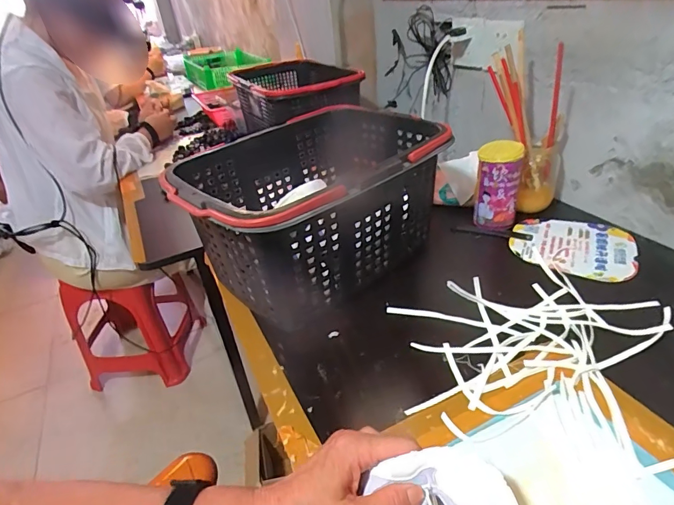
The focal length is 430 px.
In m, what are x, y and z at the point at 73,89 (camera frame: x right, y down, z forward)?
(-0.673, -0.415, 1.091)

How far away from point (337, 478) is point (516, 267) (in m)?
0.43

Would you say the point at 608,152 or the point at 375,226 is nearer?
the point at 375,226

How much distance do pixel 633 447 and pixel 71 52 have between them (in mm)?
1361

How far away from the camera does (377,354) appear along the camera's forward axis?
499mm

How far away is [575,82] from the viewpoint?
66.8 cm

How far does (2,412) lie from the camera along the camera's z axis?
1.48m

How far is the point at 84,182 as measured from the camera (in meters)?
1.05

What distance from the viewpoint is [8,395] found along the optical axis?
59.72 inches

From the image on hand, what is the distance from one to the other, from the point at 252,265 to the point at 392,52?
775 mm

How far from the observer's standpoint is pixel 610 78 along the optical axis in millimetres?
616

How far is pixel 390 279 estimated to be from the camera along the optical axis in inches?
24.65

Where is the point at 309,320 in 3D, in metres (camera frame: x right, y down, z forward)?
(-0.035, 0.087, 0.545)

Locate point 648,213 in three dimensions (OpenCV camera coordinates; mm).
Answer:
(460, -58, 631)

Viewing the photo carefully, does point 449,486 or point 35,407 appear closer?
point 449,486

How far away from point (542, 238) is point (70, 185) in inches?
42.52

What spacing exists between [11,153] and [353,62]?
919 millimetres

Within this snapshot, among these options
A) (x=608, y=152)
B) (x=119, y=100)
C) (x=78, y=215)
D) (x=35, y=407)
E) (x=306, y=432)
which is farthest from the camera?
(x=119, y=100)

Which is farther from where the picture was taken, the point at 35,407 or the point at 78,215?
the point at 35,407

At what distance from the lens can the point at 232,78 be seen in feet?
3.54

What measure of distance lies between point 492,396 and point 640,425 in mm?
128

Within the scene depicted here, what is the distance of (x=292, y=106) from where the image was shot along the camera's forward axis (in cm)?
100.2

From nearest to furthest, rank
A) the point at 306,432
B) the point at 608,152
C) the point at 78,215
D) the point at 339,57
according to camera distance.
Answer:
the point at 306,432 → the point at 608,152 → the point at 78,215 → the point at 339,57
